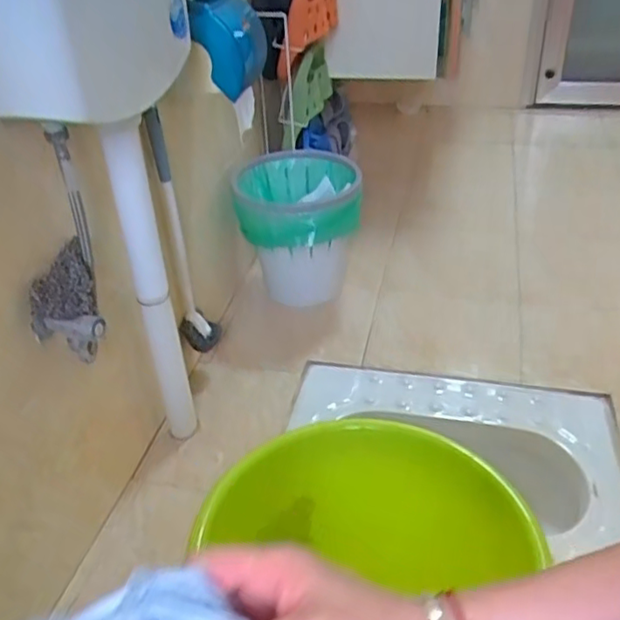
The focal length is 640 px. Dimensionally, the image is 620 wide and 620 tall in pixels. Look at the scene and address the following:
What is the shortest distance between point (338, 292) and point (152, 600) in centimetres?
106.6

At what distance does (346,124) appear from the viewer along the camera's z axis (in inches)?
71.70

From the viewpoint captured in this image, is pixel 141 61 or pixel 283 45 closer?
pixel 141 61

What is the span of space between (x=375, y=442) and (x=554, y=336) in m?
0.684

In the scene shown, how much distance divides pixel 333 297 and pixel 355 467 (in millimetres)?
657

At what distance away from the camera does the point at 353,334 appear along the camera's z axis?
1297 mm

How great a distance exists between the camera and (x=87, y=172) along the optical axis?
2.625 ft

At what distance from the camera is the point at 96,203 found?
2.714ft

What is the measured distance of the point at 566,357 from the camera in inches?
49.02

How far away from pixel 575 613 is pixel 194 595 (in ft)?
0.593

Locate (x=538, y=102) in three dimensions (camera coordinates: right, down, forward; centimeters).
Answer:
(78.6, -71.4, 219.5)

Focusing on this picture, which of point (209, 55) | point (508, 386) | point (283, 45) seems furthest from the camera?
point (283, 45)

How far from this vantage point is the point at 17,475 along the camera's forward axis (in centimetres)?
73.9

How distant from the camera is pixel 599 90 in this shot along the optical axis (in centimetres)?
203.2

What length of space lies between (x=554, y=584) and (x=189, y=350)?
2.944 ft

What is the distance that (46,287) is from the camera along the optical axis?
0.725 metres

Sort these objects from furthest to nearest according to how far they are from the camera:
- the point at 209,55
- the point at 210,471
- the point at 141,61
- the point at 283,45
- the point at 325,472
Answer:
the point at 283,45 > the point at 210,471 > the point at 209,55 > the point at 141,61 > the point at 325,472

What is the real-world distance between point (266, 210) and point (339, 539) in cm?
64.5

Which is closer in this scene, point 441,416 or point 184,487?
point 184,487

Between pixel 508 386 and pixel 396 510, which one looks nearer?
pixel 396 510

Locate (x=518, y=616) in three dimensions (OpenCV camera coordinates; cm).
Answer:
(9.8, 14.4, 29.9)

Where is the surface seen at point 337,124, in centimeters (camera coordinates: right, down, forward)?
(7.7, -52.3, 179.6)

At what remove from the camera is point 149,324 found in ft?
3.064
